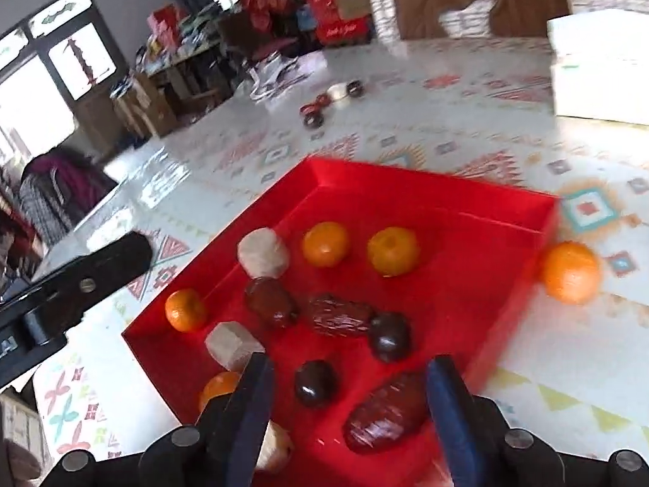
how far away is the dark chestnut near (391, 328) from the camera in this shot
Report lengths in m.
0.204 m.
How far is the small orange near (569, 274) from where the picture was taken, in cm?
18.5 cm.
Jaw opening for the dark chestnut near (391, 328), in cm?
2.2 cm.
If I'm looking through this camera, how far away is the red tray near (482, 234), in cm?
25.8 cm.
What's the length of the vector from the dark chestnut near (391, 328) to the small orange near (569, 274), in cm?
10.2 cm.
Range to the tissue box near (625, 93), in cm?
26.9 cm.
